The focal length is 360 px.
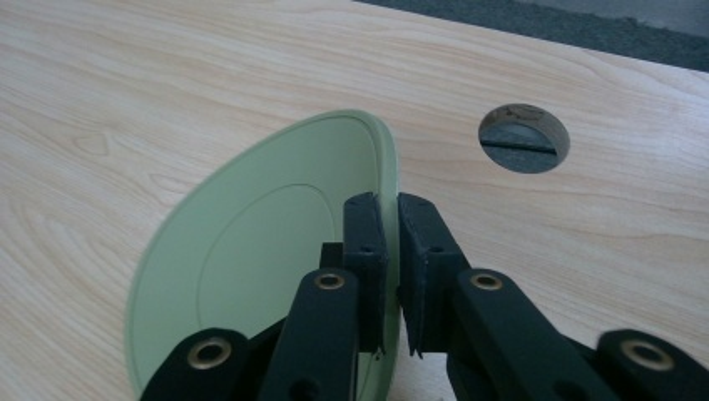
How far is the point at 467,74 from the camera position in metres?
0.233

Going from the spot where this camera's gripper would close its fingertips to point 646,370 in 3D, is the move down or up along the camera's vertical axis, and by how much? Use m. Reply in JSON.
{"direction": "down", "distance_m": 0.017}

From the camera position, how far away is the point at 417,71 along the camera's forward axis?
238 millimetres

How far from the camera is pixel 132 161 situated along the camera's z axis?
8.84 inches

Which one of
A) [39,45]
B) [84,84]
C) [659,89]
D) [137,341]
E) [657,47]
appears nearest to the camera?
[137,341]

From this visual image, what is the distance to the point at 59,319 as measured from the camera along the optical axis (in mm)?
181

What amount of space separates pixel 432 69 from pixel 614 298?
0.164 metres

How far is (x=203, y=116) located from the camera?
0.778ft

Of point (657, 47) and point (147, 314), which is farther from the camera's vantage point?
point (657, 47)

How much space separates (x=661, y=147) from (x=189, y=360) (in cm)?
24.4

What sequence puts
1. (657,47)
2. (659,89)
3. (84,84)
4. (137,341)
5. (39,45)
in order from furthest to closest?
1. (657,47)
2. (39,45)
3. (84,84)
4. (659,89)
5. (137,341)

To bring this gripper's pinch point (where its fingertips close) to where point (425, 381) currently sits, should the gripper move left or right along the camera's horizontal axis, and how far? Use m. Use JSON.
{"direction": "right", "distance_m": 0.021}

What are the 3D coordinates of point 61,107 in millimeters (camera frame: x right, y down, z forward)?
(-206, -65, 253)

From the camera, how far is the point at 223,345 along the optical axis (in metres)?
0.057

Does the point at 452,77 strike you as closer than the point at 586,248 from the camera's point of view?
No

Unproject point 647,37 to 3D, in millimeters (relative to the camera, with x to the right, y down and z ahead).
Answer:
(833, -461, 1023)

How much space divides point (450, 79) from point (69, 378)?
0.854 ft

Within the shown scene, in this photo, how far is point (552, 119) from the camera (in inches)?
8.41

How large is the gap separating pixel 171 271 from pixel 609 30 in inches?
51.73

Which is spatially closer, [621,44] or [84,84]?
[84,84]

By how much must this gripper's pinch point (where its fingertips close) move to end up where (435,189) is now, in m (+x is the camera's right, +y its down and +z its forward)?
(0.035, -0.012, 0.084)

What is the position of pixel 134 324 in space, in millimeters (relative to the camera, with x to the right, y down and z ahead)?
(-106, 60, 174)

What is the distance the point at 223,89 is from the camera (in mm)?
247

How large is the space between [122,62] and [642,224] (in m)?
0.348

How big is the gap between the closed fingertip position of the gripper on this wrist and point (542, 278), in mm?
103

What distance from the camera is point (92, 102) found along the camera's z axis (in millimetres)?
253

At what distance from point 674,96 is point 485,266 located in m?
0.159
